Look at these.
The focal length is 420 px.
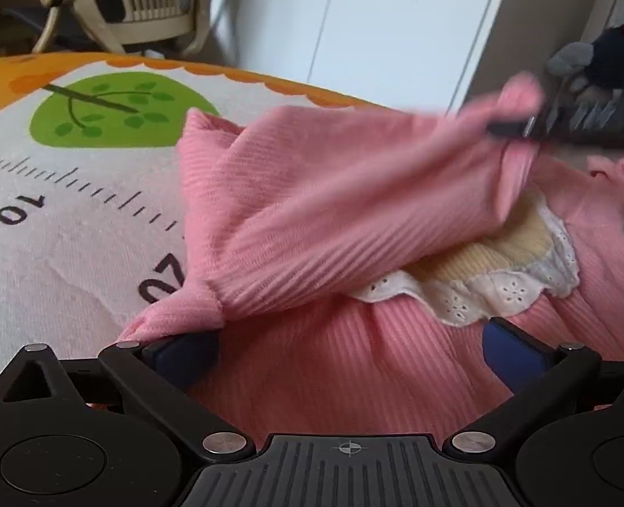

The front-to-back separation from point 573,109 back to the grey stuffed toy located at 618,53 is 542mm.
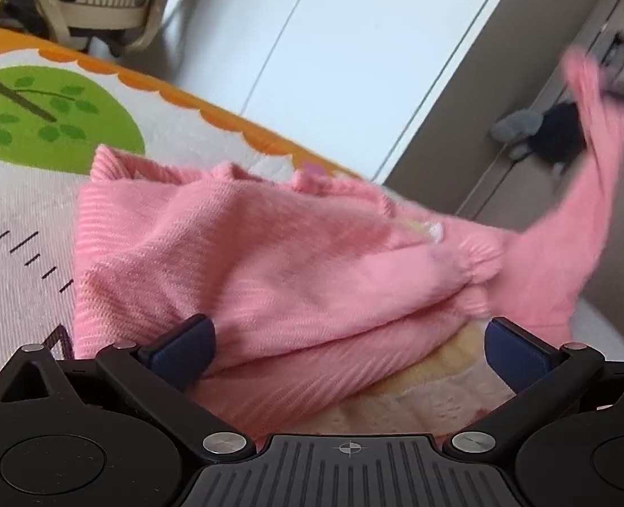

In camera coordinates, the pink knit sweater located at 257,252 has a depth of 162mm.
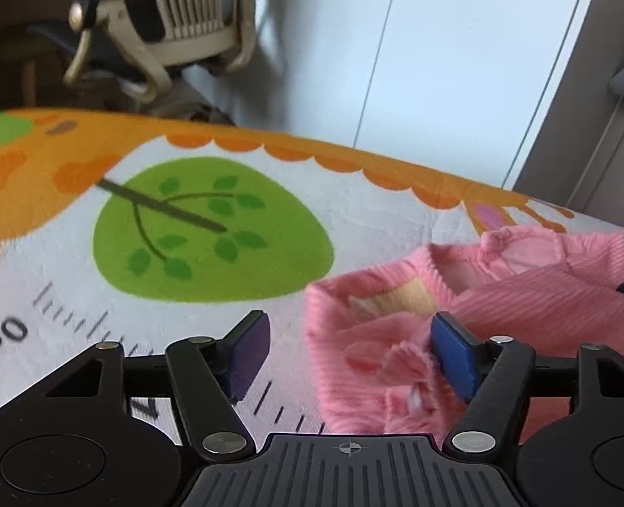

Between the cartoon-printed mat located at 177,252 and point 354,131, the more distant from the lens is point 354,131.
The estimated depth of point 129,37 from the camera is 682mm.
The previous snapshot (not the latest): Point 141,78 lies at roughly 326mm from the camera.
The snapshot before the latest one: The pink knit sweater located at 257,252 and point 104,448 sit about 109mm from each other.
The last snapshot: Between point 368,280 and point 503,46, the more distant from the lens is point 503,46.
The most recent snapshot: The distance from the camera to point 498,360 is 89mm.
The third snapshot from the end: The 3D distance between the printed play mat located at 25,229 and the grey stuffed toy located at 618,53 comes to 1103mm.
